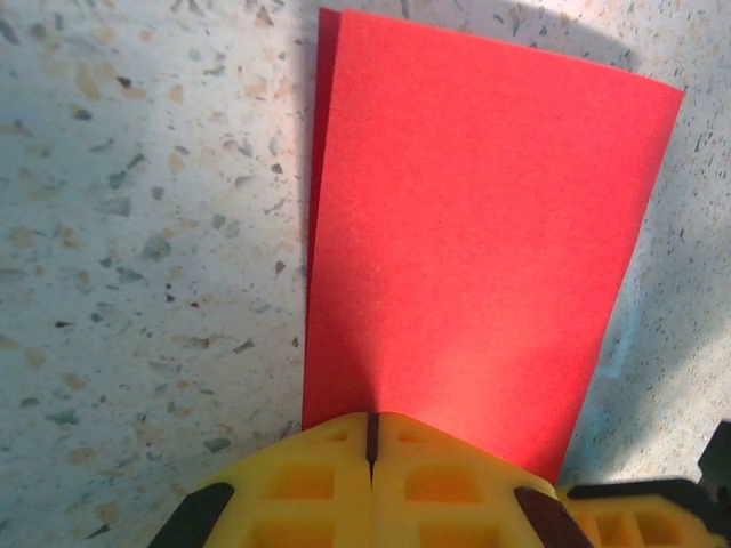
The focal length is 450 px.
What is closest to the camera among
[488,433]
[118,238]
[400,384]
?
[118,238]

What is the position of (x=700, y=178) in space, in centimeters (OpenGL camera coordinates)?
(12.2, 3.5, -16.0)

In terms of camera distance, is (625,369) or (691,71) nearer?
(691,71)

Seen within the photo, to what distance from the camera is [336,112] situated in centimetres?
6.8

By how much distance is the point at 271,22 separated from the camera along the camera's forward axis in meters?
0.061

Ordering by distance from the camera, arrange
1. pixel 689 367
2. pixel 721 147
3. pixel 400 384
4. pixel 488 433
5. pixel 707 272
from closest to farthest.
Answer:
pixel 400 384 → pixel 488 433 → pixel 721 147 → pixel 707 272 → pixel 689 367

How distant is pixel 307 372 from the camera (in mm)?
80

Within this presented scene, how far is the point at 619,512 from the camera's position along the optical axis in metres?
0.131

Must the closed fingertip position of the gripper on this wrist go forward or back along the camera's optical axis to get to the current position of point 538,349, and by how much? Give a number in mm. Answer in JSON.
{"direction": "forward", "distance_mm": 24}

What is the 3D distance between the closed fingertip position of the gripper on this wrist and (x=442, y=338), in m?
0.026

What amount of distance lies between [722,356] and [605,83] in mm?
219

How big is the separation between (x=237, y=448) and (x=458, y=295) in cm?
5.2

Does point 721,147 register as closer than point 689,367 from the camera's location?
Yes

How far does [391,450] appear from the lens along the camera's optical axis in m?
0.073

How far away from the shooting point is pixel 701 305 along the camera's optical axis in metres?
0.198

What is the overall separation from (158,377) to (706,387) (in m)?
0.280

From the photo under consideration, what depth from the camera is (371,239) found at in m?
0.078

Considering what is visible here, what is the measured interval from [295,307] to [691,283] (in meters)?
0.183

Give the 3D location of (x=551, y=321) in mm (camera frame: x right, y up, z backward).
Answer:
(48, -13, -116)

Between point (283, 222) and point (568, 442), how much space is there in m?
0.126

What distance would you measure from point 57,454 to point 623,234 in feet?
0.433

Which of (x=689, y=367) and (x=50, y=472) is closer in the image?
(x=50, y=472)

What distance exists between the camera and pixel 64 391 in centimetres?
5.9

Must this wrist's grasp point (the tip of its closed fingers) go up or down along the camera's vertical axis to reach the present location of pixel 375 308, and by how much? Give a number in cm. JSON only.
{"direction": "up", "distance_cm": 2.8}

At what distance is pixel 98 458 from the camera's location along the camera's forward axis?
0.063 meters

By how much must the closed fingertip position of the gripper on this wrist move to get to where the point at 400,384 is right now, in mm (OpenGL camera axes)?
(6, 11, 0)

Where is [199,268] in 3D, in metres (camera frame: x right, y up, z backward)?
(-0.024, 0.001, -0.065)
